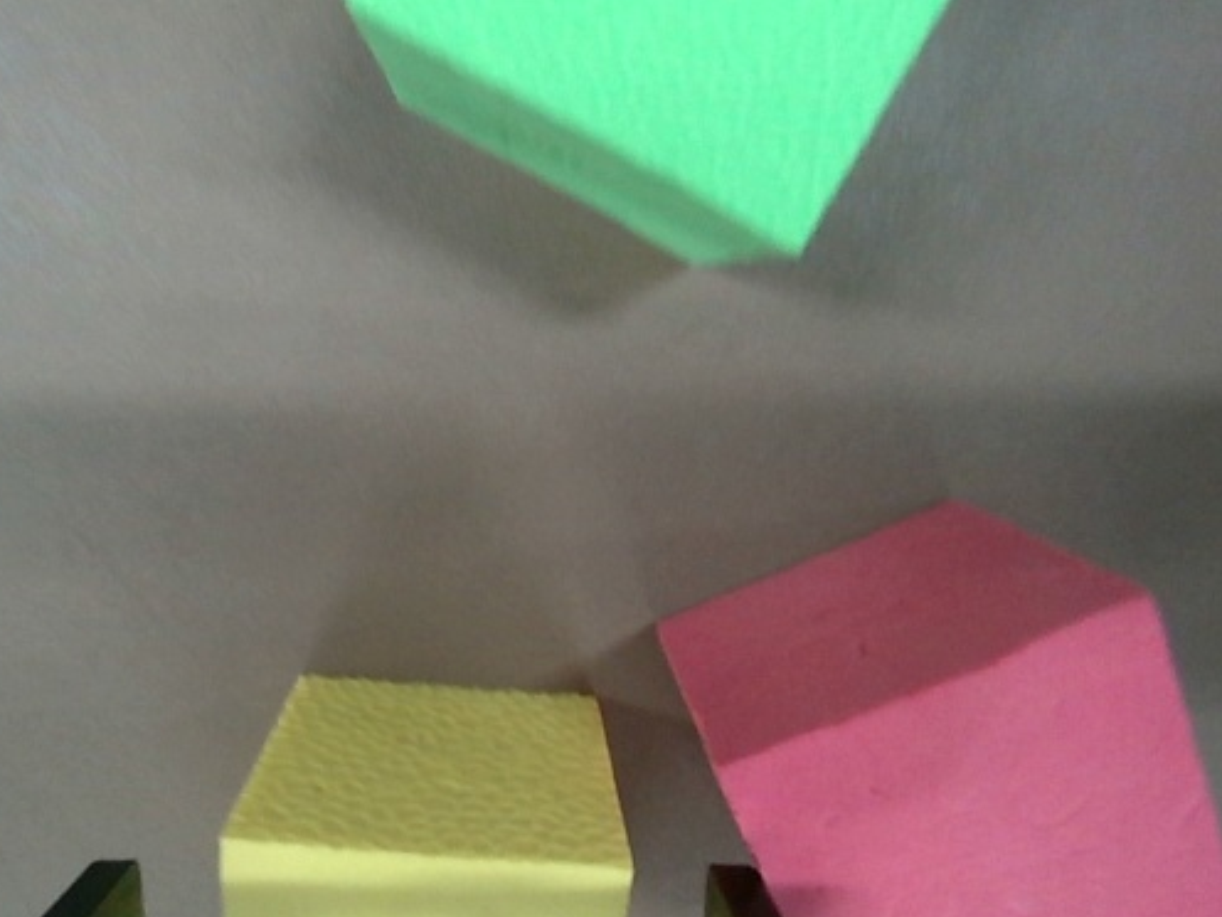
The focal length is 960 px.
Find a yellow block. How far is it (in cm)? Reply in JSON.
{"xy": [422, 866], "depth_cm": 13.4}
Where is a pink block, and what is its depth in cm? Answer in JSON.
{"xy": [937, 708], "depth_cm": 12.5}
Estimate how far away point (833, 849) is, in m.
0.131
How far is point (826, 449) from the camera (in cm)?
17.7
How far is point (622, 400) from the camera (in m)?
0.175
